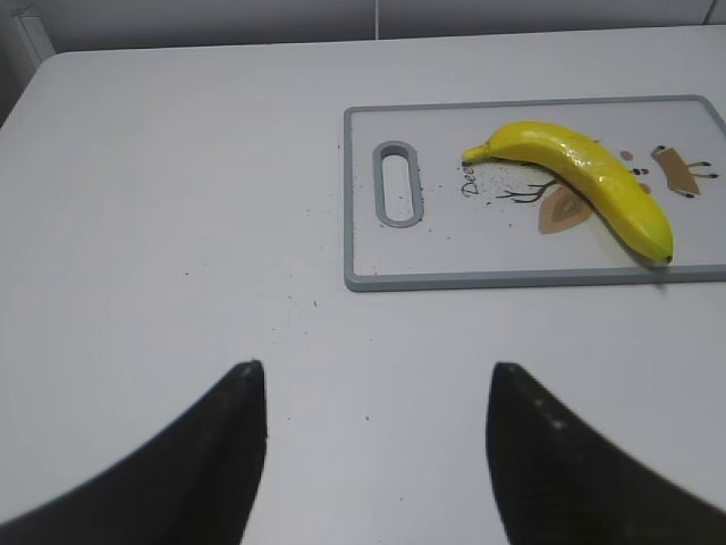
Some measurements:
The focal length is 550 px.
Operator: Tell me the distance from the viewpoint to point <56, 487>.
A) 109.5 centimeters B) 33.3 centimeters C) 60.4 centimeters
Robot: B)
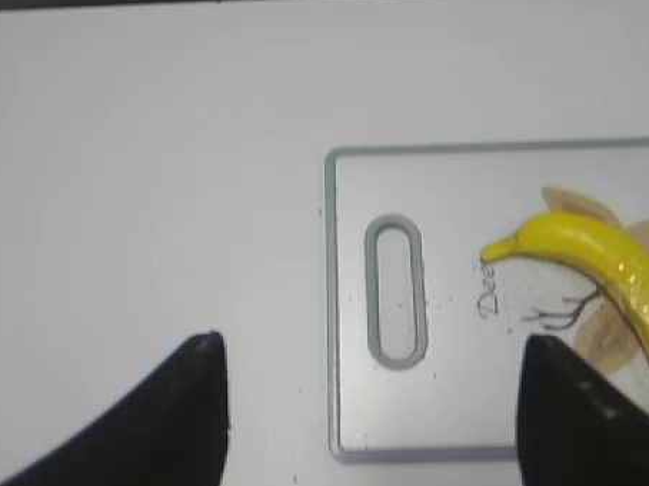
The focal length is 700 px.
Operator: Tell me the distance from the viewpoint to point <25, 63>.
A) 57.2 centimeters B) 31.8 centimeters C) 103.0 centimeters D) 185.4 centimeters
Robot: A)
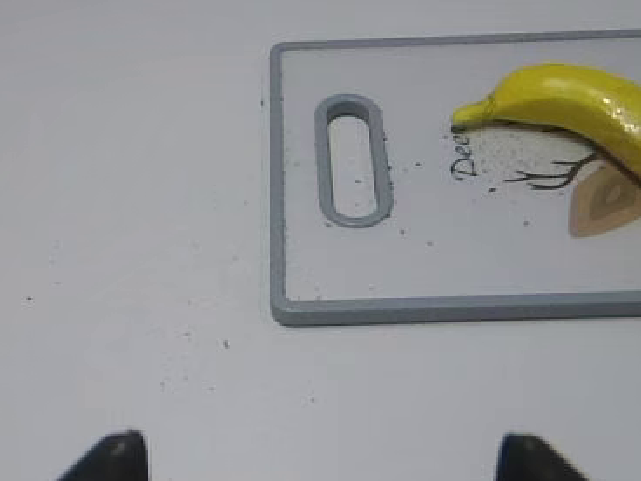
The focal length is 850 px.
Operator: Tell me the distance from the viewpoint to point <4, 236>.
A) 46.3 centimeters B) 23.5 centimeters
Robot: A)
